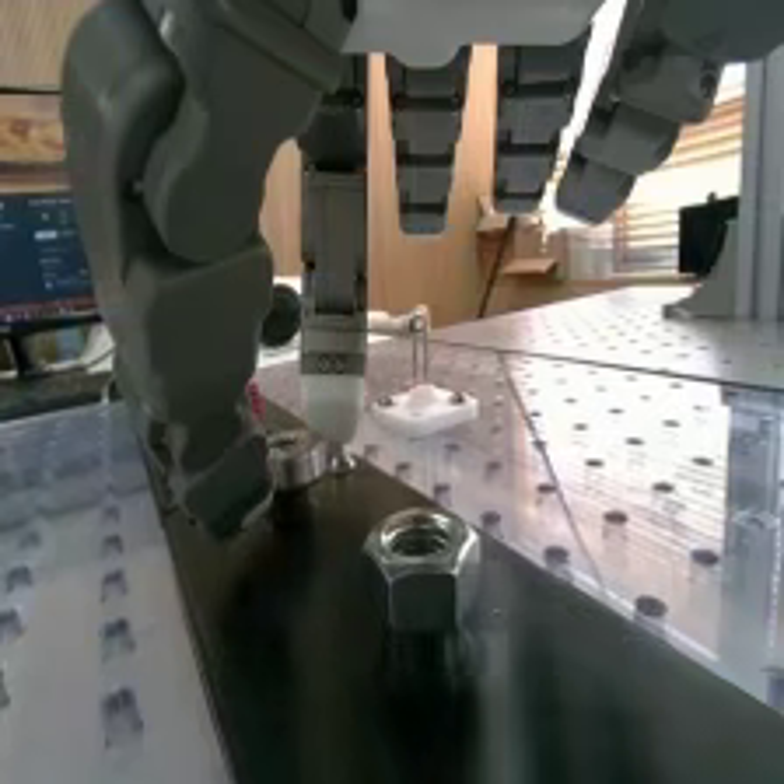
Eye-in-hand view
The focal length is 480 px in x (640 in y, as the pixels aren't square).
<question>Tell me whether the hex nut is left or right of the monitor in the image.</question>
<answer>Right.</answer>
<question>Which is true of the hex nut compared with the monitor: it is farther from the camera, or it is closer to the camera?</question>
<answer>Closer.</answer>
<question>Direction in the image for moving the hex nut to the monitor? Answer up or down.</question>
<answer>Up.</answer>
